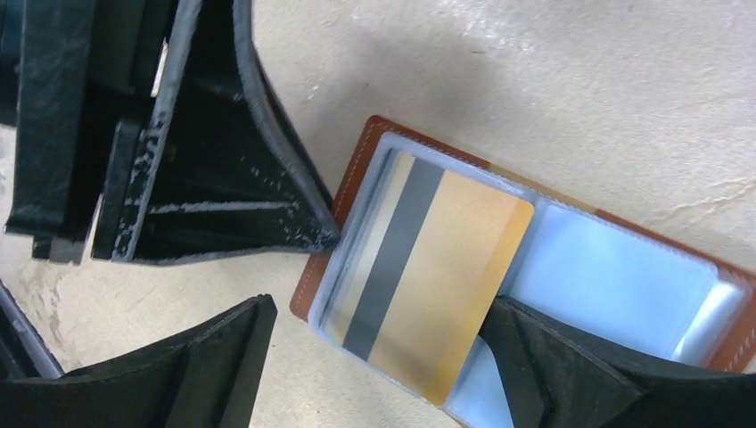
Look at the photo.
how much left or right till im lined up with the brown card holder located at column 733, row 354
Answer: Right: 118 millimetres.
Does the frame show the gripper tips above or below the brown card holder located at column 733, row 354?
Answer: Above.
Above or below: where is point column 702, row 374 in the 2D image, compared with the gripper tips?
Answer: Below.
